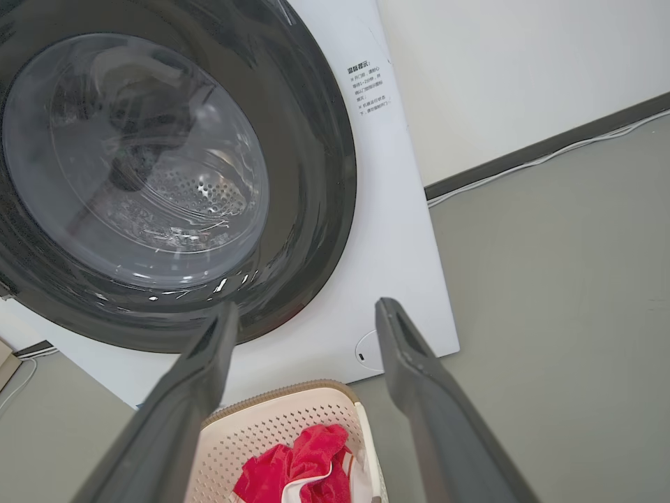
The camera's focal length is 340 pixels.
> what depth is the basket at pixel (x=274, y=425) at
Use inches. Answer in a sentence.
Its depth is about 20.5 inches.
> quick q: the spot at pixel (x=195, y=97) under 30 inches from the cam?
yes
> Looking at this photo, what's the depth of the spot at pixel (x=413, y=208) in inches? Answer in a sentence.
It's about 15.9 inches away.
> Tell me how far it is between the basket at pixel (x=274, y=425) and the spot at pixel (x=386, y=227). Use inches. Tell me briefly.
Straight line: 13.8 inches.
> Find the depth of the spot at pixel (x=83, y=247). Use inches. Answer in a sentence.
It's roughly 16.7 inches from the lens.
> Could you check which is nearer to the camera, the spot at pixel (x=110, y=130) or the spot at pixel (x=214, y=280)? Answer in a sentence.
It's the spot at pixel (x=110, y=130).
